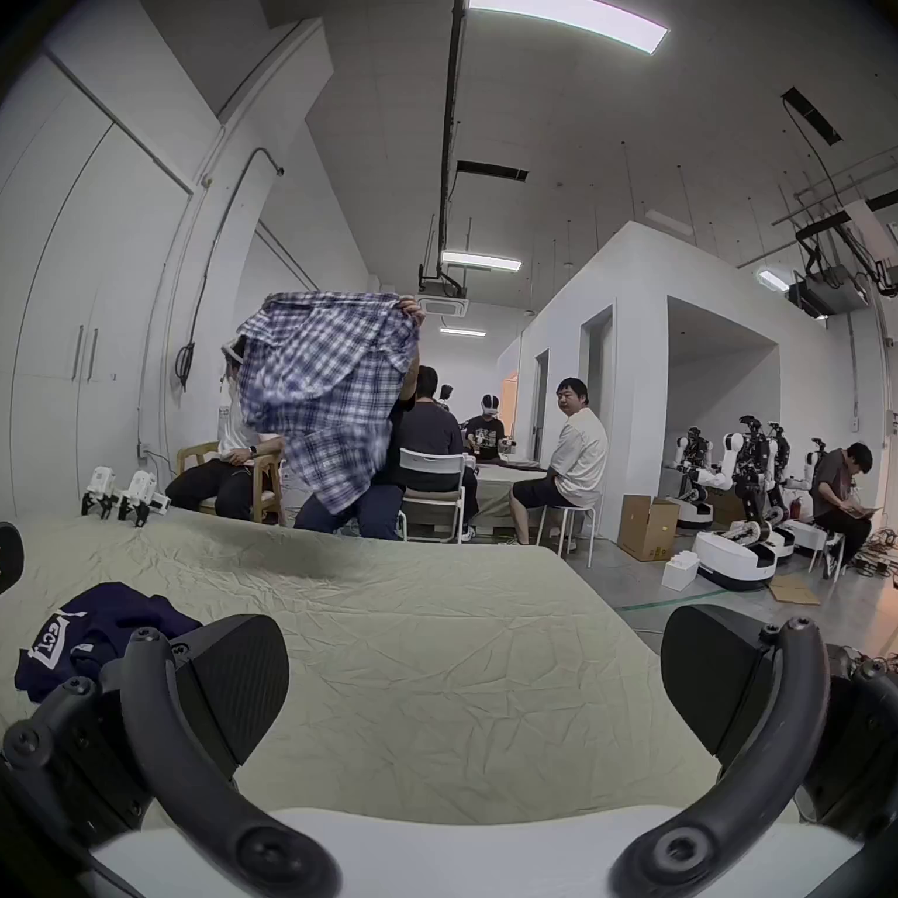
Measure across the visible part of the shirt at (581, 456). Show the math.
Real span: about 34.0 cm
Edges: (554, 451), (605, 461)
Span in the image = sqrt((605 - 554)^2 + (461 - 451)^2) = 52 px
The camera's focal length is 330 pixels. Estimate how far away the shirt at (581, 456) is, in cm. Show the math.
Distance = focal length * real span / span in the image = 330 * 34.0 / 52 = 215.8 cm
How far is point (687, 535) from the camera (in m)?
3.030
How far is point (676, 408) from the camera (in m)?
4.897
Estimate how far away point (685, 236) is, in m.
4.883
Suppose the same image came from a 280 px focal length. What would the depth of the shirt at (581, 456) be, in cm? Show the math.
Distance = focal length * real span / span in the image = 280 * 34.0 / 52 = 183.1 cm
